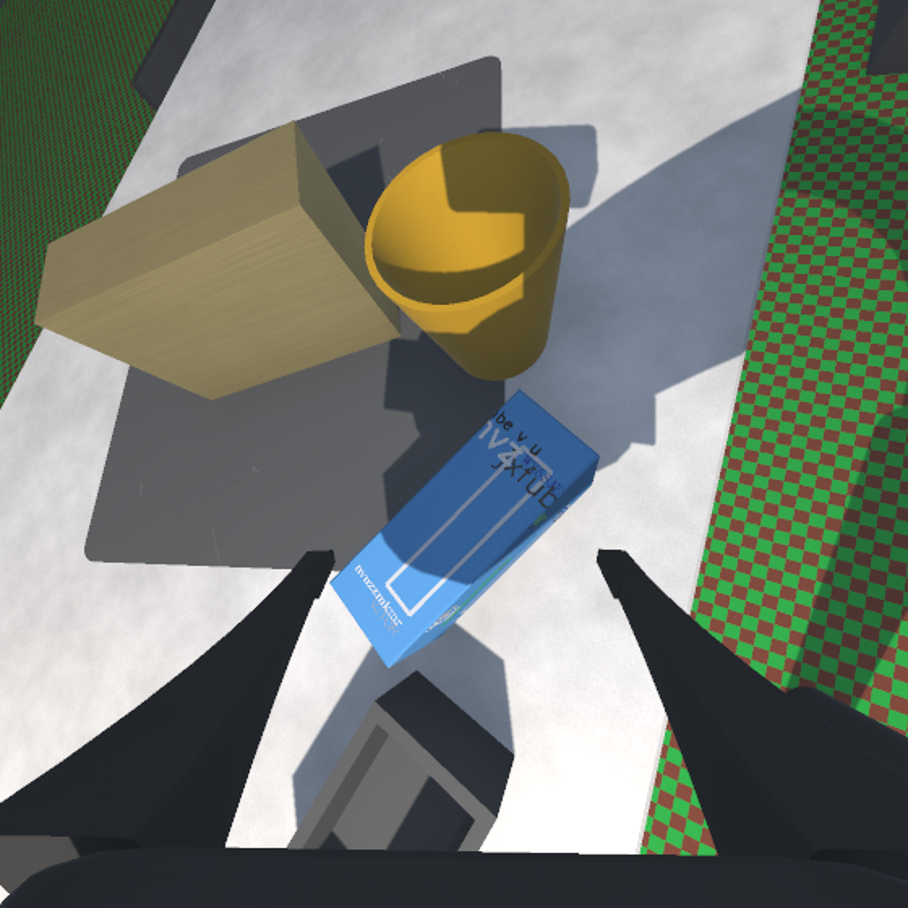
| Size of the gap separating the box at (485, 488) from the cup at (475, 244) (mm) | 25 |
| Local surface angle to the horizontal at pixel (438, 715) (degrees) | 90 |
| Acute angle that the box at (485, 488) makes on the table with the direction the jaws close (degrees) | 43 |
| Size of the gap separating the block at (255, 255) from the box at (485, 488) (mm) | 100 |
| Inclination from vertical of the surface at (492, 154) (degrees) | 9 |
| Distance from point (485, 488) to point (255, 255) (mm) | 137 |
